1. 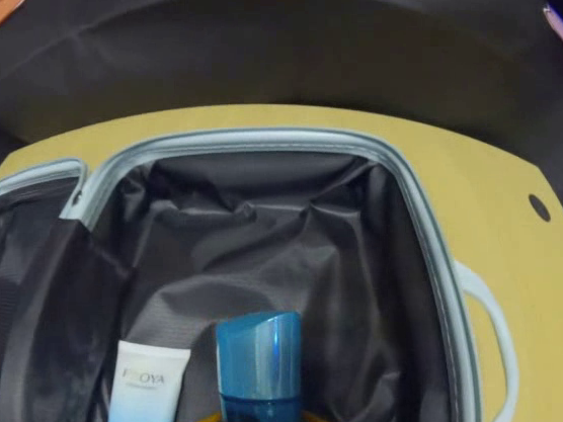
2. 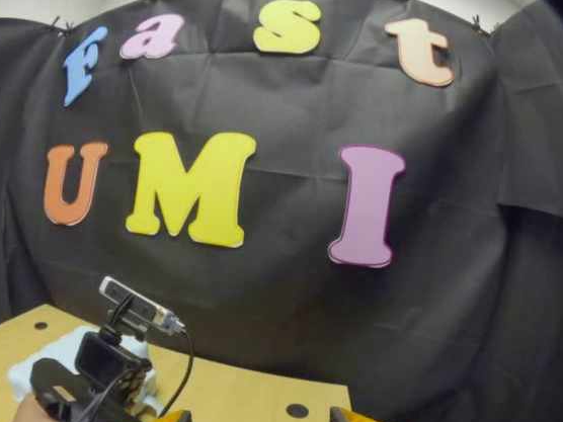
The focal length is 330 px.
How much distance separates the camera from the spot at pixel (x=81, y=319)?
About 36.5 in.
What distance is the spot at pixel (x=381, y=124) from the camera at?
About 31.8 in.
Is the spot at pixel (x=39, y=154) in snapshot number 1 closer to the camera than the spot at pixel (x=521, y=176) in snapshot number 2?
Yep.
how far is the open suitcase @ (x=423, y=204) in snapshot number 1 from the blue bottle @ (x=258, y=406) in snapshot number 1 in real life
About 8.1 in.
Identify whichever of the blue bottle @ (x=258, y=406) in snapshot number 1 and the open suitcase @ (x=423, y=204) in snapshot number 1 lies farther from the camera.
The open suitcase.
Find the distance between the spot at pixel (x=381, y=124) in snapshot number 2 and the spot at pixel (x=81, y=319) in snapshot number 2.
About 44.9 in.
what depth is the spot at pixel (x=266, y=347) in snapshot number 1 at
About 4.4 in.
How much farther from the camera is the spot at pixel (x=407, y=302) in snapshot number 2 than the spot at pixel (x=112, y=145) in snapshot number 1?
13.8 in.
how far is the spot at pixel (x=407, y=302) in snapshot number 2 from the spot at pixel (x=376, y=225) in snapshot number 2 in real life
About 9.8 in.
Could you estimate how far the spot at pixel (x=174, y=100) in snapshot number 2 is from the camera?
About 34.6 in.
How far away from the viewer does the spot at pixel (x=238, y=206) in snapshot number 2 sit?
About 32.9 in.
